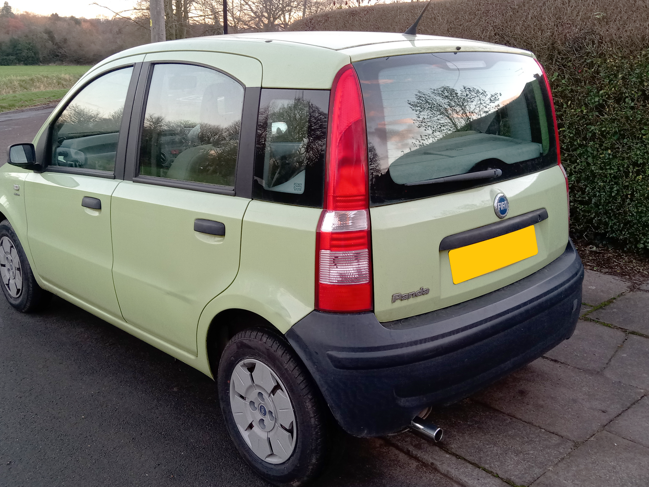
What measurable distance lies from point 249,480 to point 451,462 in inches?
34.5

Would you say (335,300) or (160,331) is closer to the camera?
(335,300)

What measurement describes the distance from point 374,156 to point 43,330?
3.04 meters

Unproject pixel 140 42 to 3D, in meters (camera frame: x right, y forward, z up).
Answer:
(-7.05, 23.10, 7.69)

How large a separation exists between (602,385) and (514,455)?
883mm

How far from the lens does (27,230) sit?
398 centimetres

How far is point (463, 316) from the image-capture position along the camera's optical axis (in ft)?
7.73

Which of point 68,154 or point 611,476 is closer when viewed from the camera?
point 611,476

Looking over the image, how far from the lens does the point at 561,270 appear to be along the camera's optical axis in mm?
2857

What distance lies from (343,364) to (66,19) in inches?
2872

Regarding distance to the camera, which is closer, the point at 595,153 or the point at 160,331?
the point at 160,331

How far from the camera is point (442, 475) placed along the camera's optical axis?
8.59ft

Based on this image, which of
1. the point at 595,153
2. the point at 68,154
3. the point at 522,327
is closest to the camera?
the point at 522,327

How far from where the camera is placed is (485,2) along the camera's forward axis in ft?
19.5

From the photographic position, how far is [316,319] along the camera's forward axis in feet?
7.17

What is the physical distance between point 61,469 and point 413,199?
1944 millimetres

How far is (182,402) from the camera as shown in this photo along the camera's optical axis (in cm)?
324

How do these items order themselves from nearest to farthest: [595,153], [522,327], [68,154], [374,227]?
1. [374,227]
2. [522,327]
3. [68,154]
4. [595,153]

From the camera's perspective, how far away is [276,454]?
8.31ft

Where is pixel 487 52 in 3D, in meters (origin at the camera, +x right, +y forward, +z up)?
(0.71, 2.71, 0.84)

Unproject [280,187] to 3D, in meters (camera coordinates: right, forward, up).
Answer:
(-0.17, 2.32, 0.21)

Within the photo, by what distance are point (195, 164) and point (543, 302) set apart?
1628 millimetres

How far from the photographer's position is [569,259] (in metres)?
2.98
